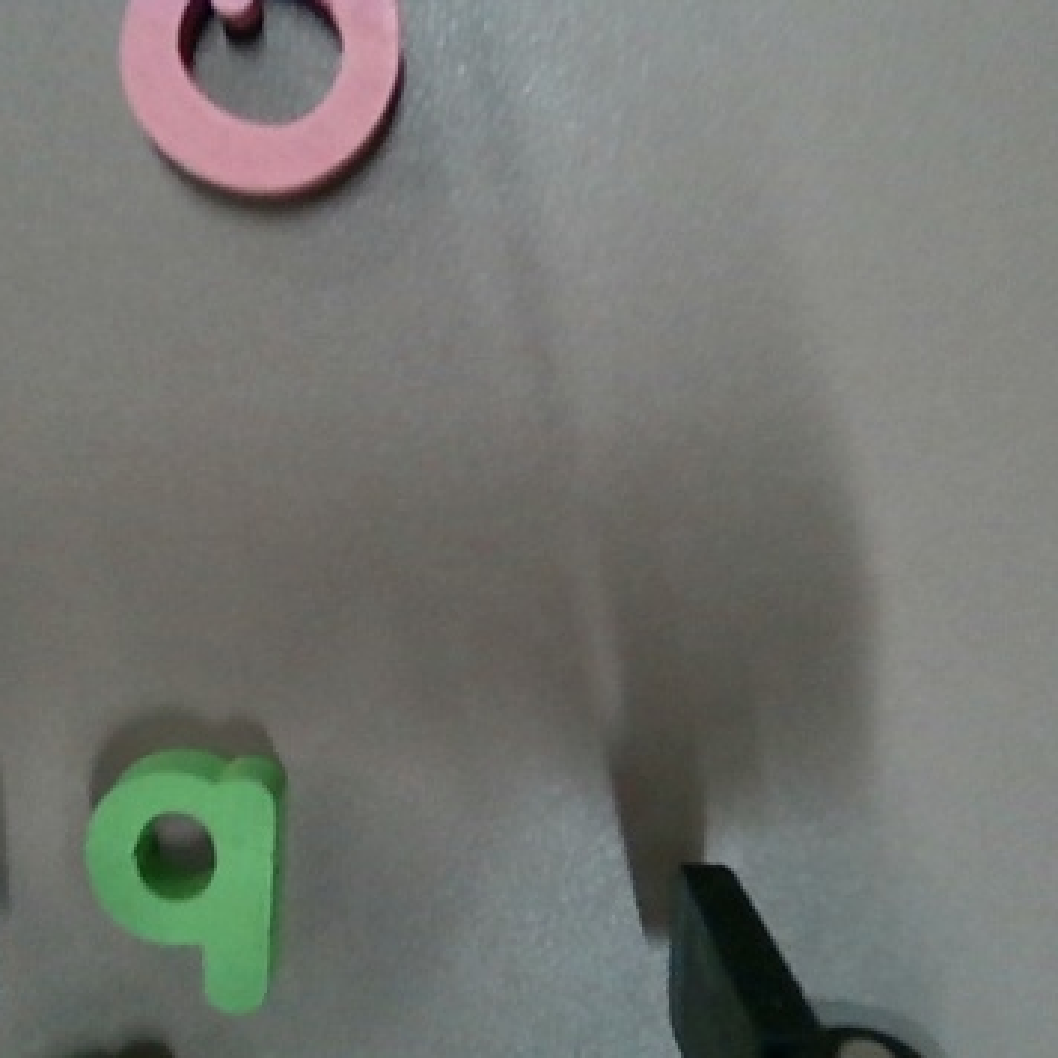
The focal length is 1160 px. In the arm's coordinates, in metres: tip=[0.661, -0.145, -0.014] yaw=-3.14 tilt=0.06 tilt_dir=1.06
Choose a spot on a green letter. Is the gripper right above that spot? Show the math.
Green letter: pixel (194, 854)
Where the gripper would land: (335, 917)
Error right in the image: about -0.018 m
Error up in the image: about 0.013 m
Image right, in the arm's axes = (cos(yaw), sin(yaw)) = (cos(-3.14), sin(-3.14)) = (-1.000, -0.002)
Image up, in the arm's axes = (-sin(yaw), cos(yaw)) = (0.002, -1.000)
Move = error right * image right + error up * image up = -0.018 * (-1.000, -0.002) + 0.013 * (0.002, -1.000) = (0.018, -0.013) m
Target = tip + move = (0.661, -0.145) + (0.018, -0.013) = (0.679, -0.158) m
Distance to move = sqrt(0.018^2 + (-0.013)^2) = 0.022 m
Lined up (within 0.02 m)? 0.022 >= 0.02, so no
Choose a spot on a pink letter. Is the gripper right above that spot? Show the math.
Pink letter: pixel (260, 43)
Where the gripper would land: (335, 917)
Error right in the image: about -0.005 m
Error up in the image: about 0.118 m
Image right, in the arm's axes = (cos(yaw), sin(yaw)) = (cos(-3.14), sin(-3.14)) = (-1.000, -0.002)
Image up, in the arm's axes = (-sin(yaw), cos(yaw)) = (0.002, -1.000)
Move = error right * image right + error up * image up = -0.005 * (-1.000, -0.002) + 0.118 * (0.002, -1.000) = (0.005, -0.118) m
Target = tip + move = (0.661, -0.145) + (0.005, -0.118) = (0.666, -0.263) m
Distance to move = sqrt(0.005^2 + (-0.118)^2) = 0.118 m
Lined up (within 0.02 m)? 0.118 >= 0.02, so no
